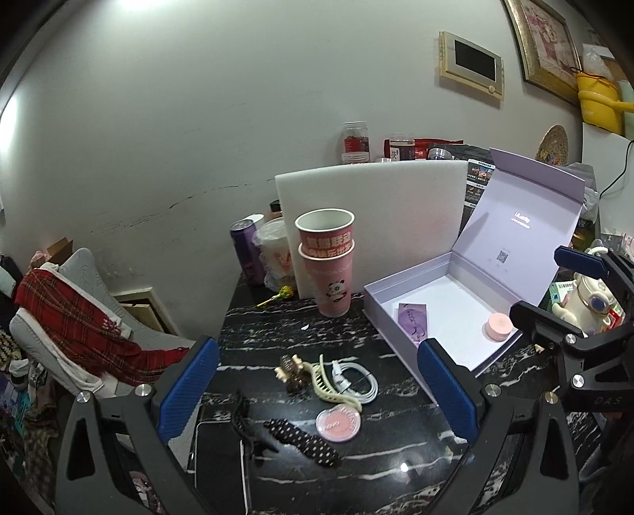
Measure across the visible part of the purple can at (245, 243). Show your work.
Actual span ≈ 15.0 cm
Edges: (241, 219), (253, 285)
Apparent span = √((253 − 241)² + (285 − 219)²) = 67 px
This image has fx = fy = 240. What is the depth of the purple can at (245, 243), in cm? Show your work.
Distance from the camera = focal length × actual span / apparent span = 240 × 15.0 / 67 = 53.7 cm
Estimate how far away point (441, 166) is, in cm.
35.0
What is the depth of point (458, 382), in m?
0.071
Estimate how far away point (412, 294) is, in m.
0.447
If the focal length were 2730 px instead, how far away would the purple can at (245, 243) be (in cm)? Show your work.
Distance from the camera = focal length × actual span / apparent span = 2730 × 15.0 / 67 = 611.2 cm
